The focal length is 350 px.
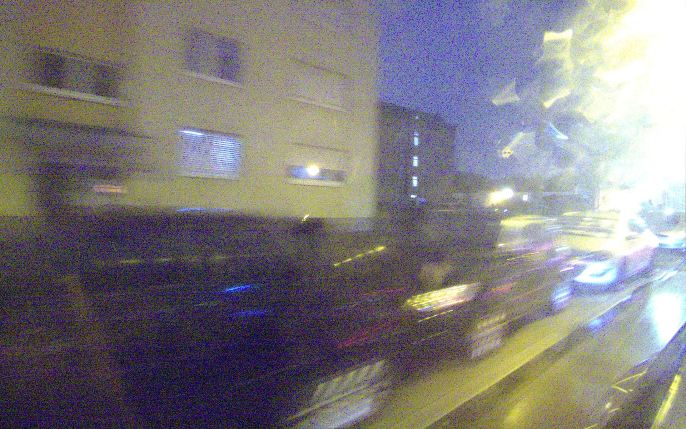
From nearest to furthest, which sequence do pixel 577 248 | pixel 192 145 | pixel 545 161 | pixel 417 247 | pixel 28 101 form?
pixel 417 247 < pixel 577 248 < pixel 28 101 < pixel 192 145 < pixel 545 161

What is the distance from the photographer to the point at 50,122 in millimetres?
8553

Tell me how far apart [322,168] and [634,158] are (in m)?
77.7

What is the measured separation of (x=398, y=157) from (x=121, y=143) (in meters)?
60.5

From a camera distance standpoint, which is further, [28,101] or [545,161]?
[545,161]

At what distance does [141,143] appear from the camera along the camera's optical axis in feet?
30.9

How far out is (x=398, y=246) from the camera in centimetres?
454

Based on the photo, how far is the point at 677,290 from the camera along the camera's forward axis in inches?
268

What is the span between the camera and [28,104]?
829 cm

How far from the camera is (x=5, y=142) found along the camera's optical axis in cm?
786

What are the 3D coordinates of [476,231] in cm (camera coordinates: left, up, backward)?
(-212, -31, -546)

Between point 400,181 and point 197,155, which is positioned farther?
point 400,181

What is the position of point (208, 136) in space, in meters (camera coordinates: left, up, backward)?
(3.88, 2.13, -10.63)

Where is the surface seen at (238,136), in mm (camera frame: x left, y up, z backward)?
(3141, 2227, -11163)

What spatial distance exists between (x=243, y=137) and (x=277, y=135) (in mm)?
1174

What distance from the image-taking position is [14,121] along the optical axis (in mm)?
7083

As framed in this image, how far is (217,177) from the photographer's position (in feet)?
35.6

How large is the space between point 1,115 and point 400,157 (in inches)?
2436

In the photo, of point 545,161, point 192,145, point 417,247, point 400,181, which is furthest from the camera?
point 400,181

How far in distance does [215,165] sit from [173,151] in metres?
1.26

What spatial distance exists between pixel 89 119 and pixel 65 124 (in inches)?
20.4

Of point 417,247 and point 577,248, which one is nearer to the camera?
point 417,247

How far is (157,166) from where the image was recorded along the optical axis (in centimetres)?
968
